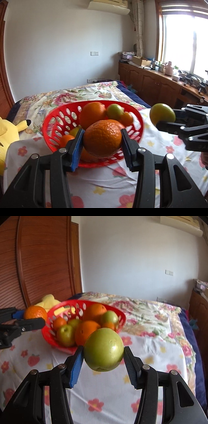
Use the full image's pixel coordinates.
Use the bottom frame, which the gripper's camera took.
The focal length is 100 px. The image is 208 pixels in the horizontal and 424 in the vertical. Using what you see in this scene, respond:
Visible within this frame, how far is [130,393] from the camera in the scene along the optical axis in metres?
0.166

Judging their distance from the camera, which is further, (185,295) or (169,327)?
(185,295)

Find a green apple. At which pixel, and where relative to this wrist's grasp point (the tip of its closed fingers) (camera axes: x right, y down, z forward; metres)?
(104, 348), offset (0.000, -0.011, -0.034)

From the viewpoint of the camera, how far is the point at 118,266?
1.763 metres

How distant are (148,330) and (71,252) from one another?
1.266 meters

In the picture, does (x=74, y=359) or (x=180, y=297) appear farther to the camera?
(x=180, y=297)

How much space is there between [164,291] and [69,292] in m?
1.714

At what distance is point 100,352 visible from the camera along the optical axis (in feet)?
0.305

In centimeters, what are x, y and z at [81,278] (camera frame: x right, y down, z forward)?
(-54.6, -101.0, 221.5)

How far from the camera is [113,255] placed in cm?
166.1

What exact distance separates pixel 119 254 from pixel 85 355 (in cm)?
203.0

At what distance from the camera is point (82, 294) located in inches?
53.89

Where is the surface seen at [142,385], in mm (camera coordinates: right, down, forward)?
(29, 50, 59)

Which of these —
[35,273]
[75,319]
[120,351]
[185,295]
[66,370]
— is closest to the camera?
[66,370]

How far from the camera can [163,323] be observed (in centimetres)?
81.0

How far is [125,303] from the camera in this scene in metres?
1.148

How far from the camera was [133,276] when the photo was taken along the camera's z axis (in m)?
1.748

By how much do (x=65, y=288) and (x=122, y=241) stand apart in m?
1.427
